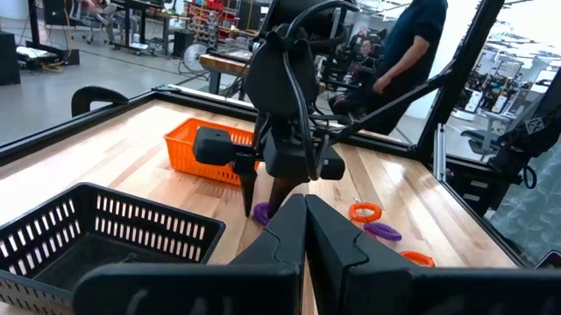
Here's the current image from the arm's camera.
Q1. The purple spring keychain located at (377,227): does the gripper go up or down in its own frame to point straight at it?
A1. down

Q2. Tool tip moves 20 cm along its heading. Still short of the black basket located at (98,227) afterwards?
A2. No

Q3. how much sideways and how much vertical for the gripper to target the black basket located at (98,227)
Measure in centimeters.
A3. left by 20.2, then down by 11.0

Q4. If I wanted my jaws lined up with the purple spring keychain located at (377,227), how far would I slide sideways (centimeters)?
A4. right by 12.5

